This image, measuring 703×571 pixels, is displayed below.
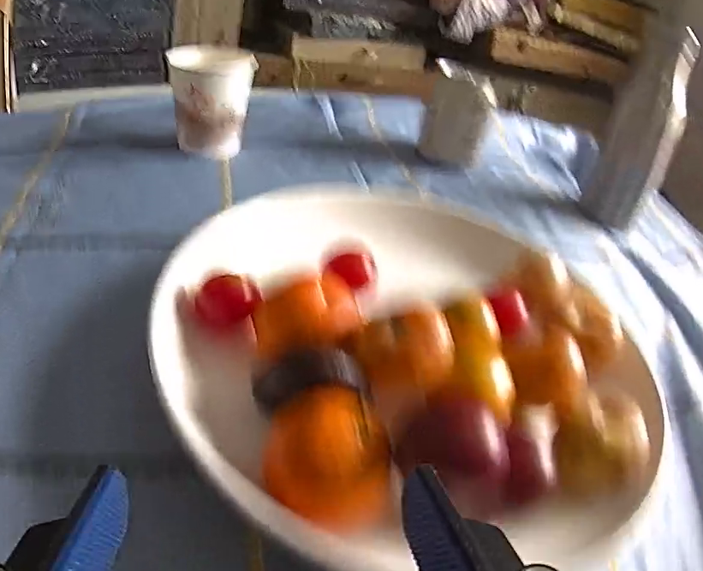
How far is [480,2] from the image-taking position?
3.724 ft

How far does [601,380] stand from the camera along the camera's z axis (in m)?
0.267

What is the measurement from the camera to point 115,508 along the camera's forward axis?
0.097 meters

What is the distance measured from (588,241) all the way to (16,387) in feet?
1.438

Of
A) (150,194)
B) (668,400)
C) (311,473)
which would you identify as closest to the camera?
(311,473)

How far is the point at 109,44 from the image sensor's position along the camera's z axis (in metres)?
1.072

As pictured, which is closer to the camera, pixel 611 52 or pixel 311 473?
pixel 311 473

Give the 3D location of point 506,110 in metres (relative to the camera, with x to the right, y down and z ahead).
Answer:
(0.435, -0.483, 1.354)

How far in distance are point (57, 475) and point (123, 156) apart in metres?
0.306

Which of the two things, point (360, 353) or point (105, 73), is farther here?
point (105, 73)

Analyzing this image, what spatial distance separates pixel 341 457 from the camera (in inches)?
6.27

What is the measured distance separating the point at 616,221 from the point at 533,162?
0.135 m

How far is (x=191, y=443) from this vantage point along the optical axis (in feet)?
0.529

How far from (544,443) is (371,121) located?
16.68 inches

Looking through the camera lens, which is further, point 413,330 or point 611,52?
point 611,52

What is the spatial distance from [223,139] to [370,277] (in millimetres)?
218

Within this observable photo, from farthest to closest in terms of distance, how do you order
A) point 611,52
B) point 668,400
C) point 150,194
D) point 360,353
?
point 611,52, point 150,194, point 668,400, point 360,353

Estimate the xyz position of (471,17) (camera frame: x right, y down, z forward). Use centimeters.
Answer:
(31.2, -65.3, 114.9)

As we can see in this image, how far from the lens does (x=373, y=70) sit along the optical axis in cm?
127.6

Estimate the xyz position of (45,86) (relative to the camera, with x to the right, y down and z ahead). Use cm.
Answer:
(-72.0, -51.4, 107.1)

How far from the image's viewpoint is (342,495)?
0.157 metres

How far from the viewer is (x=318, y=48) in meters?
1.206

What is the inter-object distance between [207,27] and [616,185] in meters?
1.050
